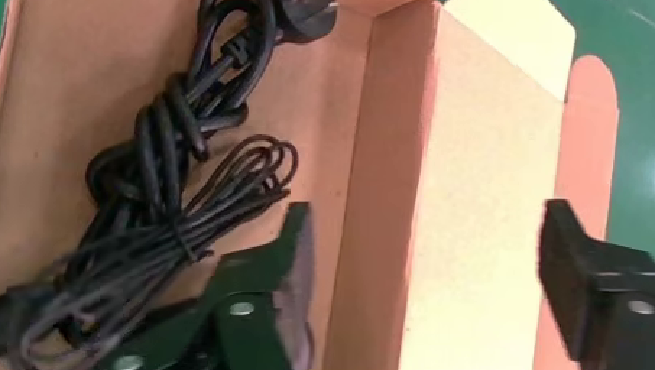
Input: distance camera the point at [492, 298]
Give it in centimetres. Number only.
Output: 39.0
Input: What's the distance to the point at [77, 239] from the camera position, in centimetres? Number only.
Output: 27.7
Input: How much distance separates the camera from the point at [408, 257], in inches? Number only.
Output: 12.5
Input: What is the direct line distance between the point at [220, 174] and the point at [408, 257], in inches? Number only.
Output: 4.0
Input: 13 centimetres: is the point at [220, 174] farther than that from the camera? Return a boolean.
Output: true
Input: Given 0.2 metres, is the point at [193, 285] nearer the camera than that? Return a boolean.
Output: false
